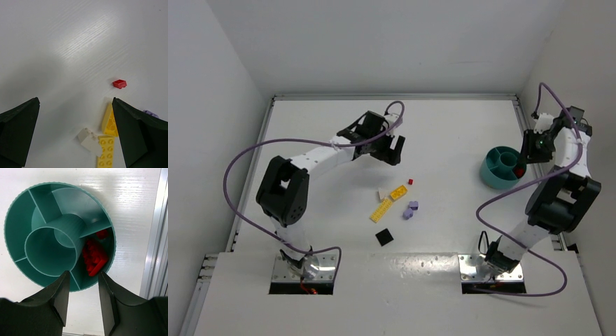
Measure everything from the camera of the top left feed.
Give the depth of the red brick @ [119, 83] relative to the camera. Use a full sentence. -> The range from the camera to the red brick @ [119, 83] is 24.5 centimetres.
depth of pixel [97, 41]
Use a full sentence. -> The distance between the lens and pixel [97, 41] is 24.6 centimetres.
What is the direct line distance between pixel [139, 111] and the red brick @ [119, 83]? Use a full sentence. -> The actual distance between pixel [139, 111] and the red brick @ [119, 83] is close to 14.6 centimetres.
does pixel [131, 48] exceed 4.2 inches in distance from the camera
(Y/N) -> Y
